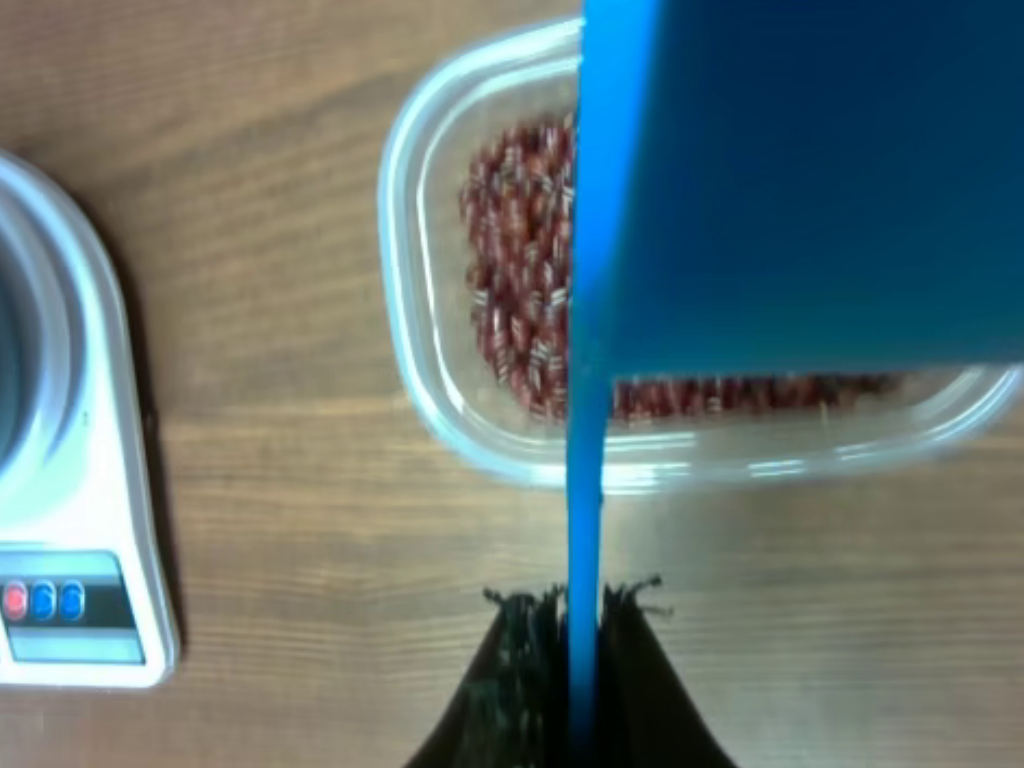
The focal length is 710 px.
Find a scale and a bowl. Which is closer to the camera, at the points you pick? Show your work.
Scale: at (37, 595), depth ≈ 28.5 cm
Bowl: at (508, 83), depth ≈ 18.0 cm
Compare the depths: 18.0 < 28.5
Closer: bowl
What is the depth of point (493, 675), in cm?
6.9
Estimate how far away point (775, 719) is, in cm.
25.1
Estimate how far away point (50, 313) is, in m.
0.251
